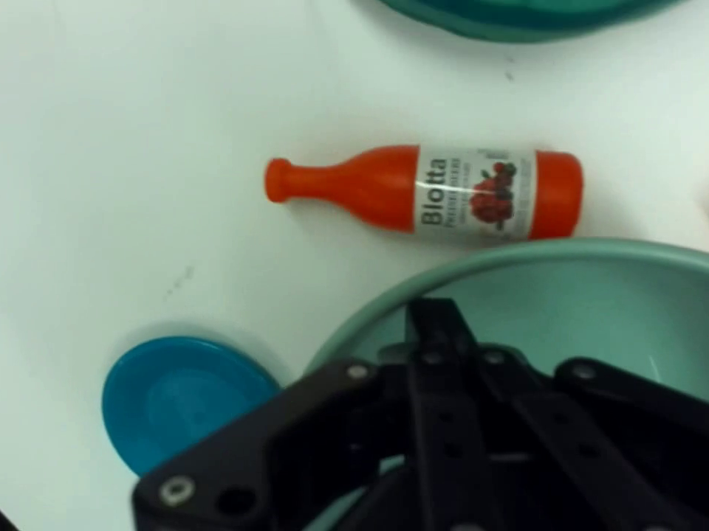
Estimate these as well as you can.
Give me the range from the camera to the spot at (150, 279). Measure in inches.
It's roughly 10.0 inches from the lens.
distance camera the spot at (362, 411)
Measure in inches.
The camera is 4.6 inches from the spot at (362, 411).
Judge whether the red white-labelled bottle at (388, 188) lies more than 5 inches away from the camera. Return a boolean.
True
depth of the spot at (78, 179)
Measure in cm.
Somewhere near 24.0 centimeters.
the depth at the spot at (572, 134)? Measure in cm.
About 20.2 centimeters.
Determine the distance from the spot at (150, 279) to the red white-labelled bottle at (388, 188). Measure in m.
Looks like 0.131 meters.
